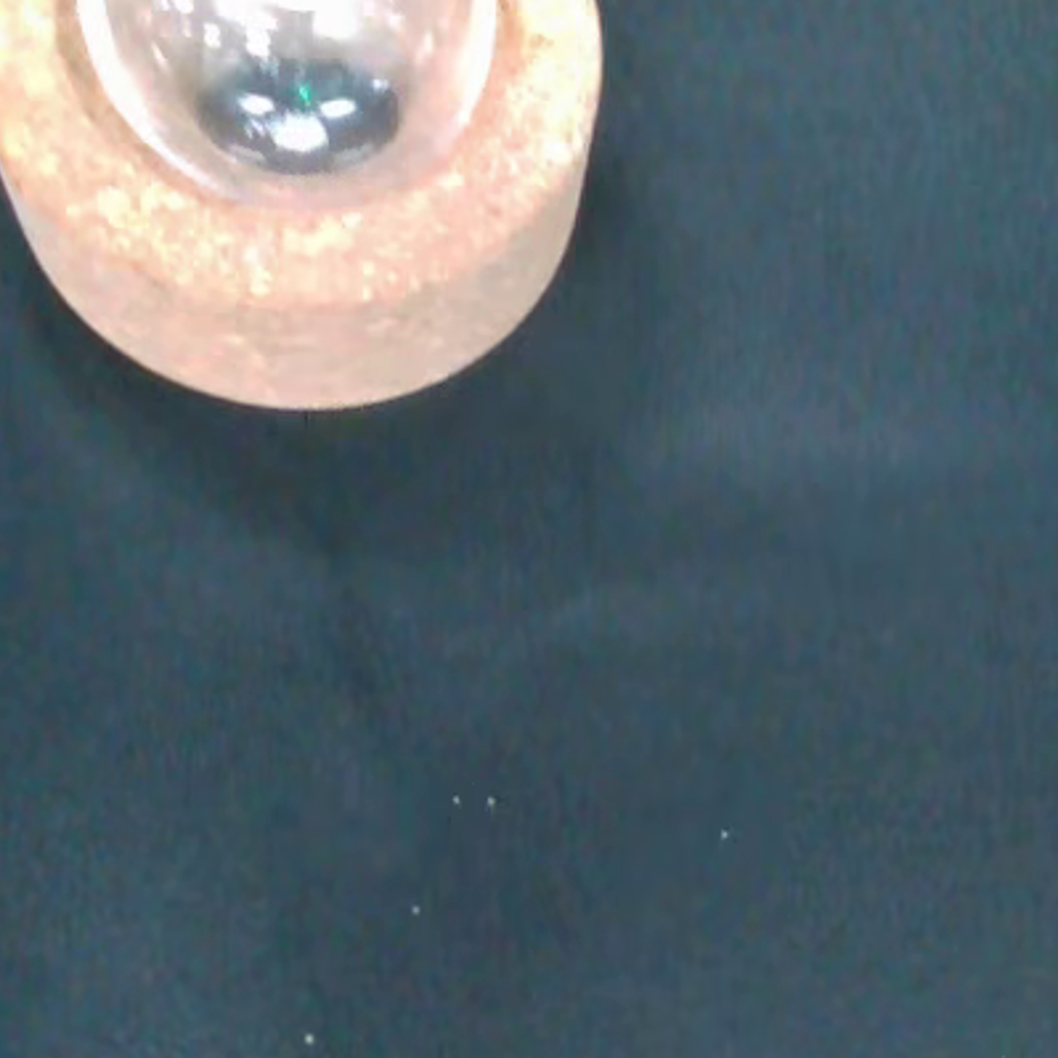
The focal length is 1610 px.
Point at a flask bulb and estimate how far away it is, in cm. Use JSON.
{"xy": [287, 41], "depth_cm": 18.8}
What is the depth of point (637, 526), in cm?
21.7
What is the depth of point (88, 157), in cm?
18.7
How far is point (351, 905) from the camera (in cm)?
19.6
